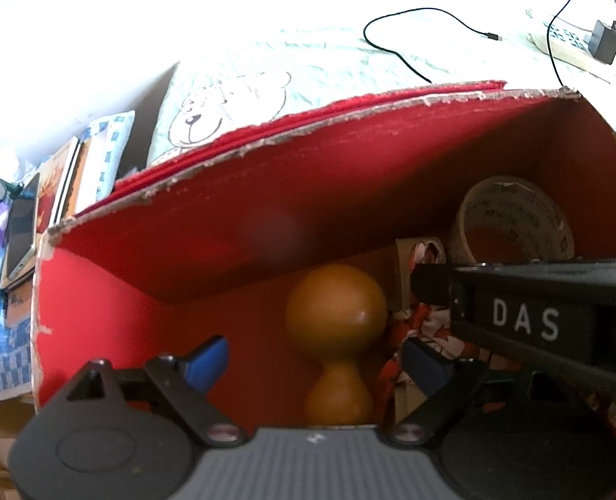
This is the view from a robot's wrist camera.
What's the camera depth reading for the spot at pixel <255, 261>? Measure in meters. 0.192
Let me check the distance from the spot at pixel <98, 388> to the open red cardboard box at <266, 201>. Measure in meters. 0.106
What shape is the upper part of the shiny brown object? Round, like a ball
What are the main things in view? Red box, brown rounded object, pale ring, black gripper, printed cloth, black cable
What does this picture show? A gripper with blue-tipped fingers reaches into an open red box that holds a brown rounded object, a roll-like ring and some patterned items, with a pale printed cloth behind it.
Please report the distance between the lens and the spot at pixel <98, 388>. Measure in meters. 0.077
